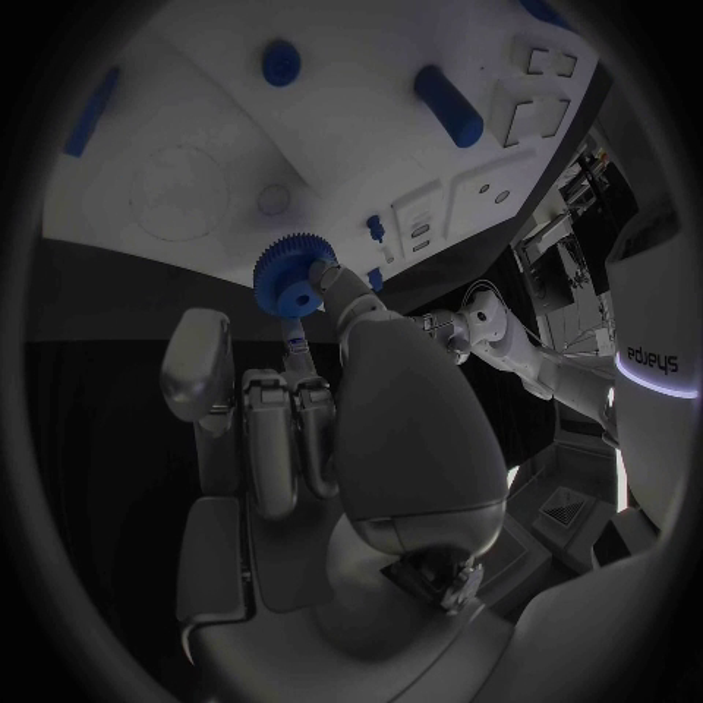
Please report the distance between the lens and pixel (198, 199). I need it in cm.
around 8.6 centimetres
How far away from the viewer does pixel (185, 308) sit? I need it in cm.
around 17.2 centimetres
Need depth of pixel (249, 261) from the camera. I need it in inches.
around 6.3 inches
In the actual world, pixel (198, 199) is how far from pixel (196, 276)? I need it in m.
around 0.078 metres
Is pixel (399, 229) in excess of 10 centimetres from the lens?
yes
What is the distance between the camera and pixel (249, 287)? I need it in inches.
around 8.1 inches
